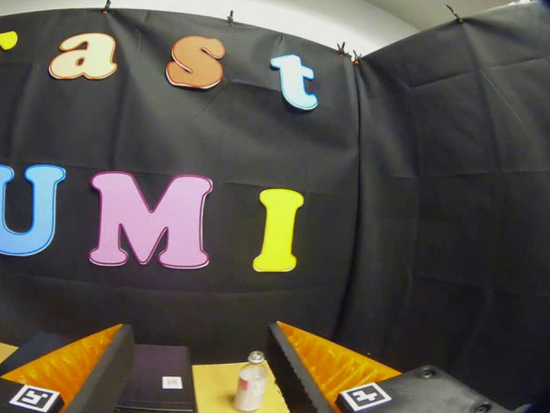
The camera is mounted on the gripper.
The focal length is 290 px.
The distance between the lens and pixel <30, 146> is 24.0 inches.
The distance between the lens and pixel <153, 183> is 30.2 inches.
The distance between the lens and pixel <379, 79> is 42.4 inches.
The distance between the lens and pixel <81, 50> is 26.8 inches.
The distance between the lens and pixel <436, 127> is 34.2 inches.
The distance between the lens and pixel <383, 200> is 41.3 inches.
